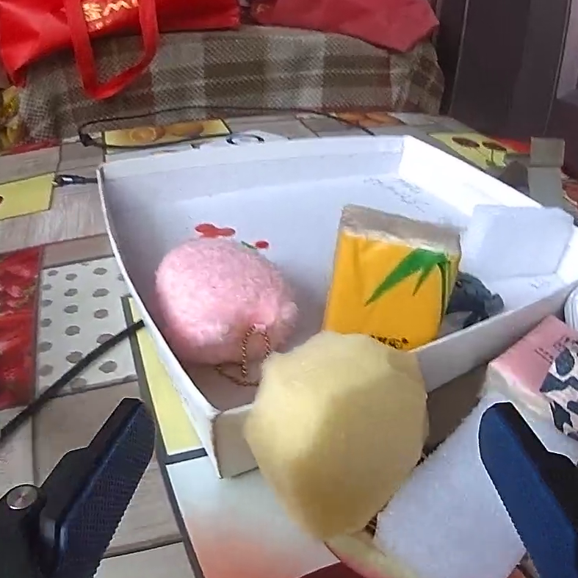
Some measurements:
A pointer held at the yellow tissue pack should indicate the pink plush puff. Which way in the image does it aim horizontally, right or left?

left

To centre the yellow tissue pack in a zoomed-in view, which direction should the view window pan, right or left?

right

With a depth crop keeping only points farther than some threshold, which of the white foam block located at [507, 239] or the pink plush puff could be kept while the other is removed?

the white foam block

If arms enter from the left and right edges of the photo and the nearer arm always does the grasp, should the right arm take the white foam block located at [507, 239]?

yes

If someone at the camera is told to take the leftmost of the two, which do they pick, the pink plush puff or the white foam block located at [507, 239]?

the pink plush puff

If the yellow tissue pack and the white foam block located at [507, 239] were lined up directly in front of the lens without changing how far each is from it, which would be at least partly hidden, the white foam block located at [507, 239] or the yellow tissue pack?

the white foam block

